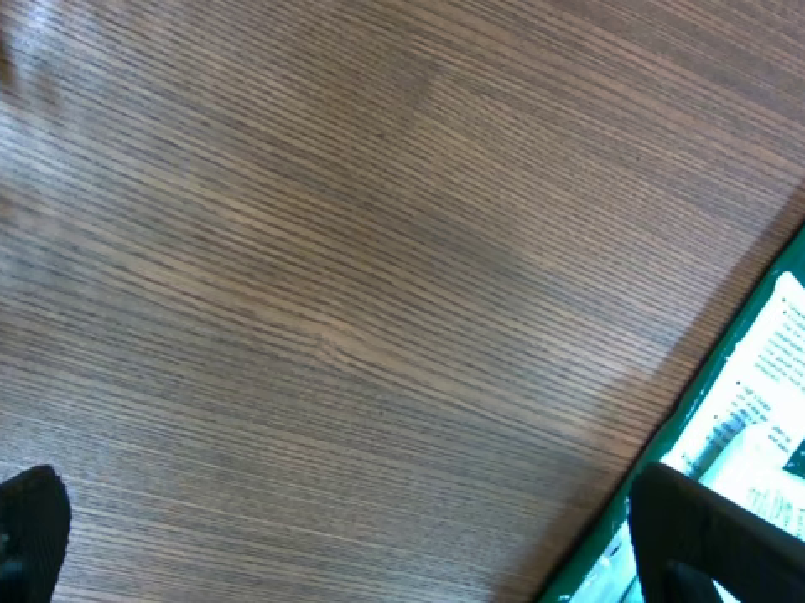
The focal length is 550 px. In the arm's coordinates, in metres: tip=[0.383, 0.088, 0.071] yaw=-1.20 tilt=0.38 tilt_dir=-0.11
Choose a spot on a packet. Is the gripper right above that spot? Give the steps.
Packet: pixel (799, 350)
Going straight down, the gripper lands at: (302, 376)
Gap right in the image ≈ 0.183 m
Gap up in the image ≈ 0.005 m
Image right, in the arm's axes = (cos(yaw), sin(yaw)) = (cos(-1.20), sin(-1.20)) = (0.362, -0.932)
Image up, in the arm's axes = (-sin(yaw), cos(yaw)) = (0.932, 0.362)
Move = gap right * image right + gap up * image up = 0.183 * (0.362, -0.932) + 0.005 * (0.932, 0.362) = (0.071, -0.169) m
Goal = tip + move = (0.383, 0.088) + (0.071, -0.169) = (0.454, -0.081) m
Length of the move = sqrt(0.071^2 + (-0.169)^2) = 0.183 m
Lined up (within 0.02 m)? 0.183 >= 0.02, so no
